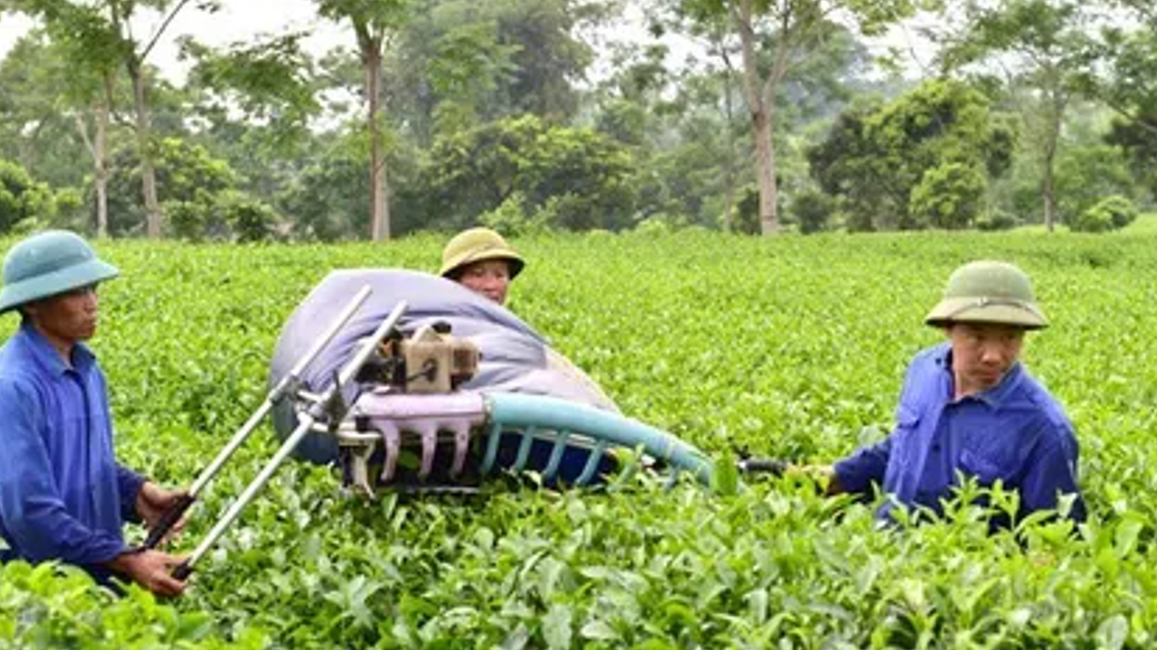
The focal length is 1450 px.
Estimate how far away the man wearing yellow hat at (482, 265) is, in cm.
555.5
